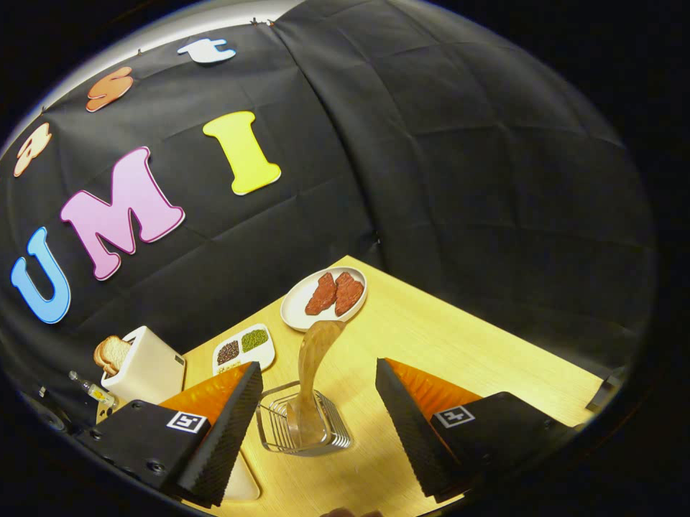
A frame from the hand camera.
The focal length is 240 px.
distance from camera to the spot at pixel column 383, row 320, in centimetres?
around 41.3 centimetres

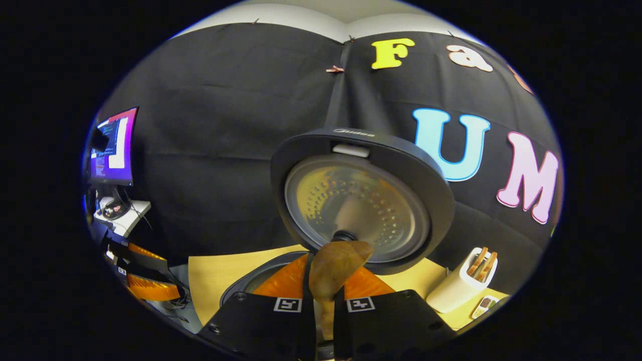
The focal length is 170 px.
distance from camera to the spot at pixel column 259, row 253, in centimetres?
around 46.3 centimetres

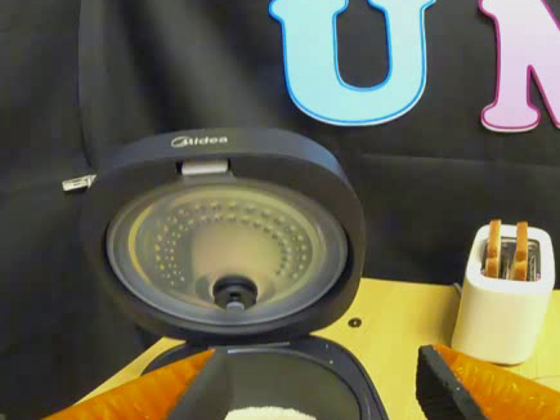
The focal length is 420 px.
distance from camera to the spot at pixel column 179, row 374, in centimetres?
around 13.3 centimetres

